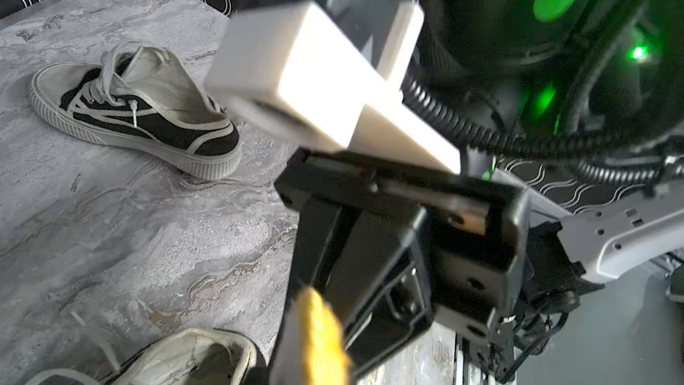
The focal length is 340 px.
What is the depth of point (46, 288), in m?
0.311
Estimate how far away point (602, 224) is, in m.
0.335
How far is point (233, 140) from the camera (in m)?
0.405
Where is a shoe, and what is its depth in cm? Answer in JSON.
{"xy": [135, 103], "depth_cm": 34.1}
